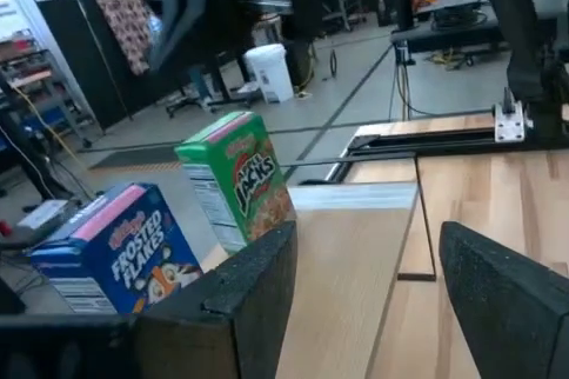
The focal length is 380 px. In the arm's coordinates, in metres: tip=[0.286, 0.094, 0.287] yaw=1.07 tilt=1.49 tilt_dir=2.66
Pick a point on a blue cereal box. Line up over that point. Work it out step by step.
Blue cereal box: at (115, 260)
Spot straight below the gripper: below the image
Gap right in the image ≈ -0.162 m
Gap up in the image ≈ 0.097 m
Image right, in the arm's axes = (cos(yaw), sin(yaw)) = (cos(1.07), sin(1.07)) = (0.480, 0.877)
Image up, in the arm's axes = (-sin(yaw), cos(yaw)) = (-0.877, 0.480)
Move = gap right × image right + gap up × image up = -0.162 × (0.480, 0.877) + 0.097 × (-0.877, 0.480) = (-0.163, -0.096) m
Goal = tip + move = (0.286, 0.094) + (-0.163, -0.096) = (0.123, -0.002) m
Length of the move = √((-0.163)² + (-0.096)²) = 0.189 m
Lined up already (within 0.02 m)? 0.189 ≥ 0.02, so no
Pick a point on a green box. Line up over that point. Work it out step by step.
Green box: at (228, 157)
Spot straight below the gripper: below the image
Gap right in the image ≈ -0.113 m
Gap up in the image ≈ 0.211 m
Image right, in the arm's axes = (cos(yaw), sin(yaw)) = (cos(1.07), sin(1.07)) = (0.480, 0.877)
Image up, in the arm's axes = (-sin(yaw), cos(yaw)) = (-0.877, 0.480)
Move = gap right × image right + gap up × image up = -0.113 × (0.480, 0.877) + 0.211 × (-0.877, 0.480) = (-0.239, 0.002) m
Goal = tip + move = (0.286, 0.094) + (-0.239, 0.002) = (0.047, 0.096) m
Length of the move = √((-0.239)² + 0.002²) = 0.239 m
Lined up already (within 0.02 m)? 0.239 ≥ 0.02, so no
